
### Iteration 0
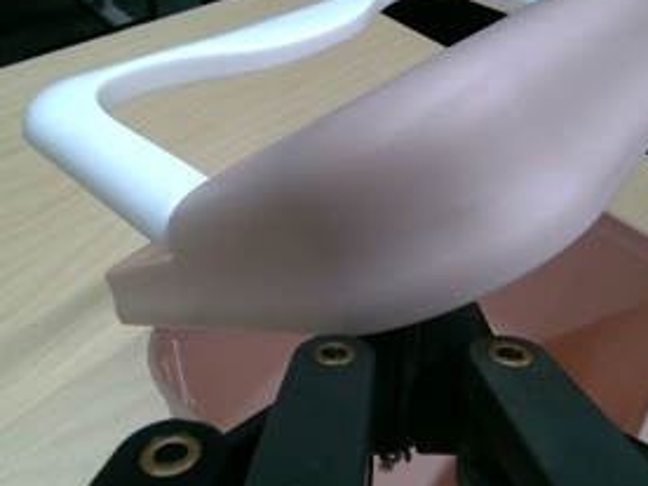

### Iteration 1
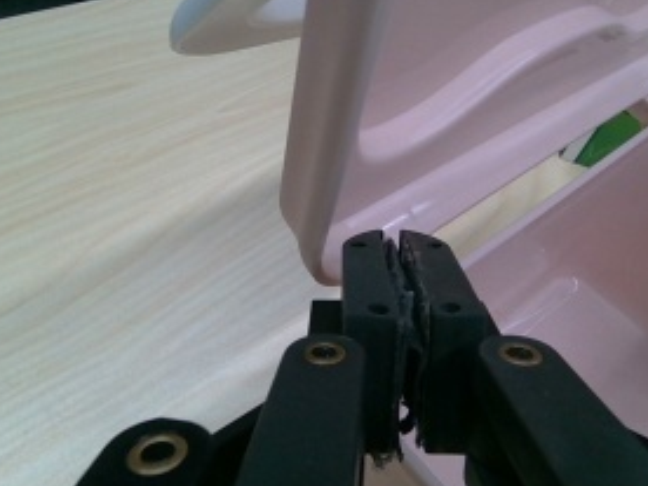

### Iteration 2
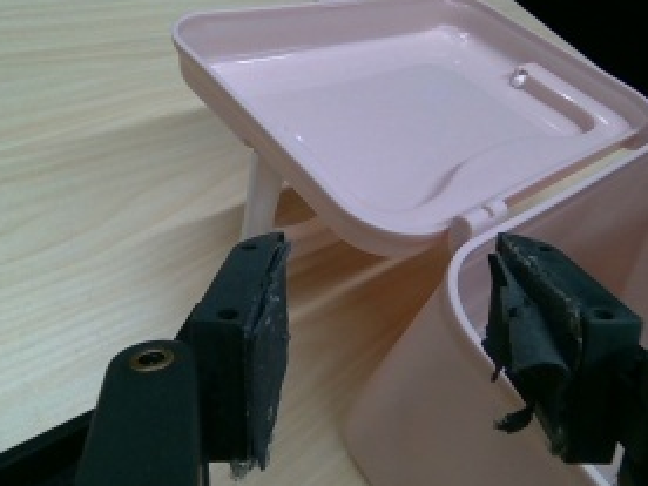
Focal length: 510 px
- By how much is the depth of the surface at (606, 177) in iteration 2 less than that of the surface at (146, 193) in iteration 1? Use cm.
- 10.0 cm
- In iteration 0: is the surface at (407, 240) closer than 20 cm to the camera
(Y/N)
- Y
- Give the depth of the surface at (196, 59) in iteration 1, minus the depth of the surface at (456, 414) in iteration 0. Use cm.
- 31.5 cm
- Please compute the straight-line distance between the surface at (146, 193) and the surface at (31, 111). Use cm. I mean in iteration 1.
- 10.5 cm
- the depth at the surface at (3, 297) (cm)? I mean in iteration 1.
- 25.3 cm
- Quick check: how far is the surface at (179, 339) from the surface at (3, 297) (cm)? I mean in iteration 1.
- 8.8 cm
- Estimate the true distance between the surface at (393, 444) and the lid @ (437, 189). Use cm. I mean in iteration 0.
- 4.2 cm
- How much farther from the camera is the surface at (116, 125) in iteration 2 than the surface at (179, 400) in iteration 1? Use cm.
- 9.1 cm
